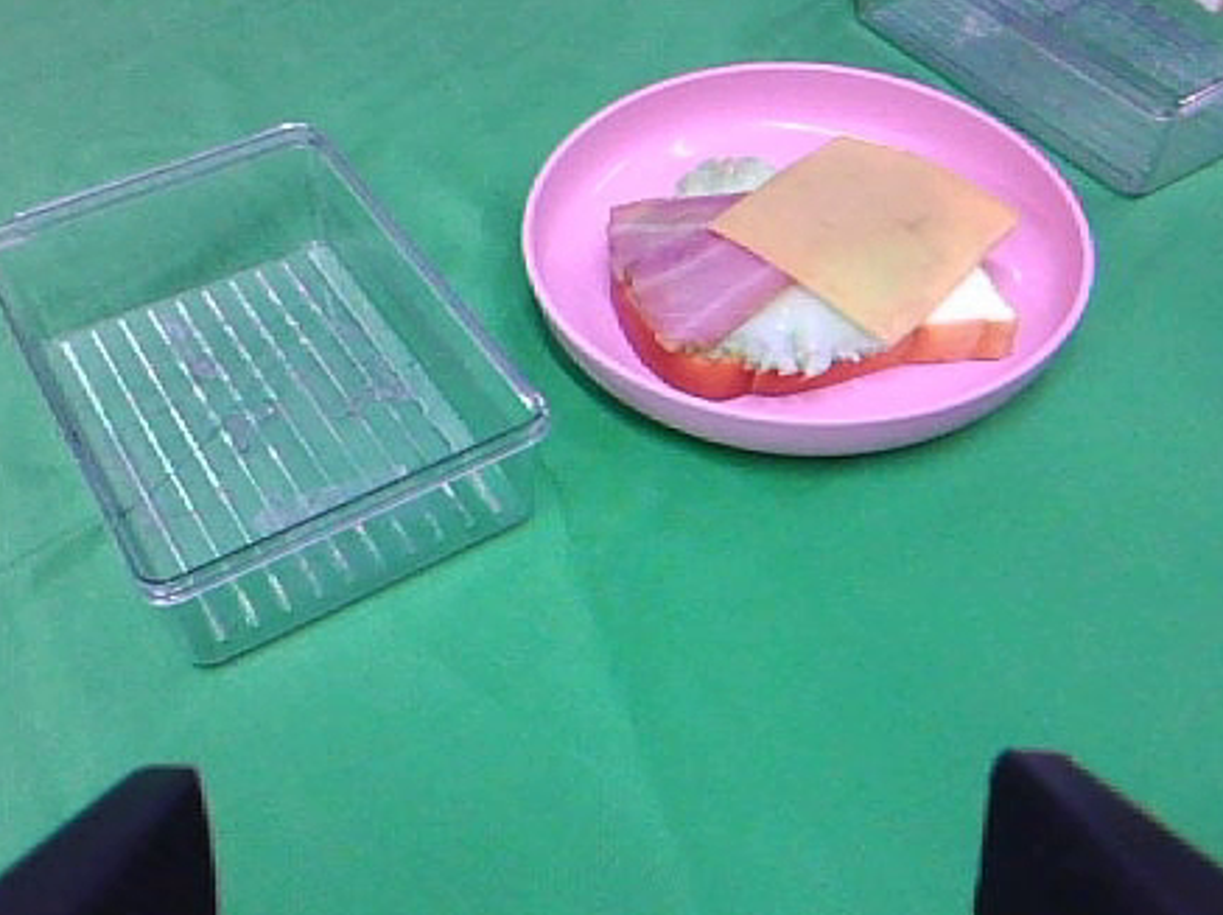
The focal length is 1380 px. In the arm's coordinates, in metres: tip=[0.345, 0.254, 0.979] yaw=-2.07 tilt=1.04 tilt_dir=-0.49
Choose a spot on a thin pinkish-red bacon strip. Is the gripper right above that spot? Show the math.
Thin pinkish-red bacon strip: pixel (692, 281)
Where the gripper would land: below the picture
Gap right in the picture ~ 0.039 m
Gap up in the picture ~ 0.323 m
Picture right, in the arm's axes = (cos(yaw), sin(yaw)) = (cos(-2.07), sin(-2.07)) = (-0.479, -0.878)
Picture up, in the arm's axes = (-sin(yaw), cos(yaw)) = (0.878, -0.479)
Move = gap right * picture right + gap up * picture up = 0.039 * (-0.479, -0.878) + 0.323 * (0.878, -0.479) = (0.265, -0.189) m
Target = tip + move = (0.345, 0.254) + (0.265, -0.189) = (0.610, 0.065) m
Distance to move = sqrt(0.265**2 + (-0.189)**2) = 0.325 m
Lined up (within 0.02 m)? 0.325 >= 0.02, so no
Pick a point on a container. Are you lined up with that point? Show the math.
Container: pixel (295, 421)
Where the gripper would land: below the picture
Gap right in the picture ~ -0.104 m
Gap up in the picture ~ 0.281 m
Picture right, in the arm's axes = (cos(yaw), sin(yaw)) = (cos(-2.07), sin(-2.07)) = (-0.479, -0.878)
Picture up, in the arm's axes = (-sin(yaw), cos(yaw)) = (0.878, -0.479)
Move = gap right * picture right + gap up * picture up = -0.104 * (-0.479, -0.878) + 0.281 * (0.878, -0.479) = (0.297, -0.043) m
Target = tip + move = (0.345, 0.254) + (0.297, -0.043) = (0.642, 0.211) m
Distance to move = sqrt(0.297**2 + (-0.043)**2) = 0.300 m
Lined up (within 0.02 m)? 0.300 >= 0.02, so no
